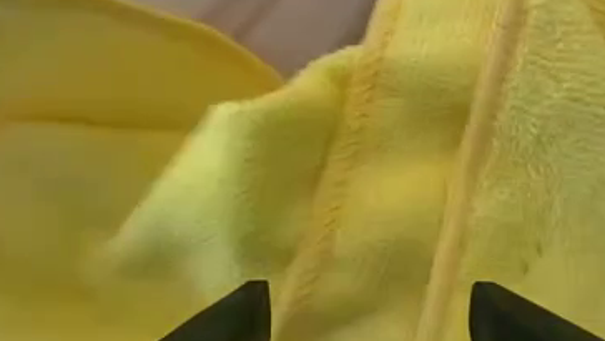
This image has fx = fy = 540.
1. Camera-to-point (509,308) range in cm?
8.6 centimetres
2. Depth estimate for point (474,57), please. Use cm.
11.6 centimetres
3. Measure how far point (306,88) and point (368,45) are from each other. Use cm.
1.8 centimetres
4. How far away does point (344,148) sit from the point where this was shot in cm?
12.2 centimetres
